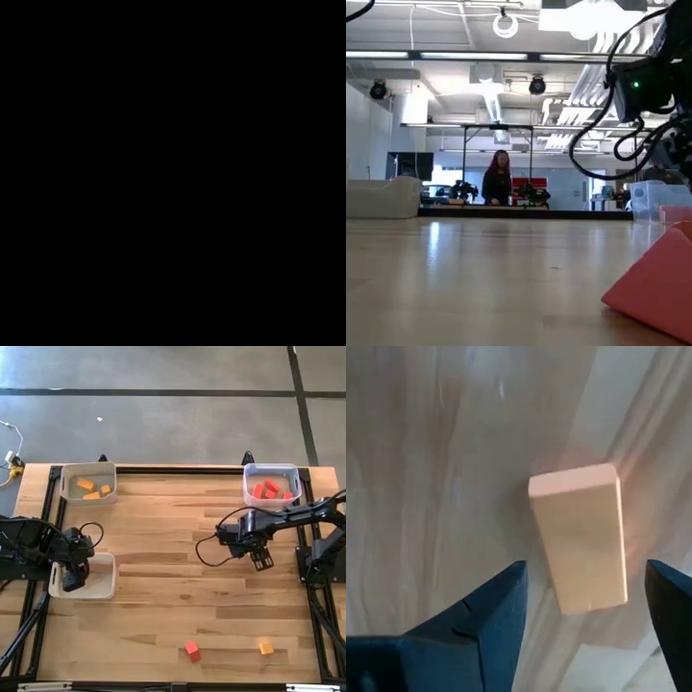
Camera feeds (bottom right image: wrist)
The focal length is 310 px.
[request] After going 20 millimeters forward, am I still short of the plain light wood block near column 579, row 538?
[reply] nope
